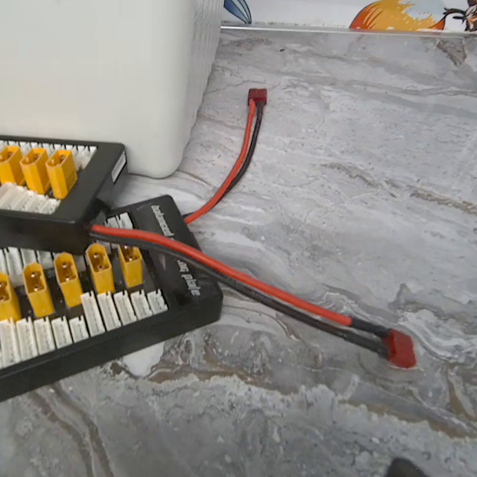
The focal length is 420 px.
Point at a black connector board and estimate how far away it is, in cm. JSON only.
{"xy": [146, 313], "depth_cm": 18.0}
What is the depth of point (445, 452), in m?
0.161
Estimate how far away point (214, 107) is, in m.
0.305
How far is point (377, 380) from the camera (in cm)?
17.9
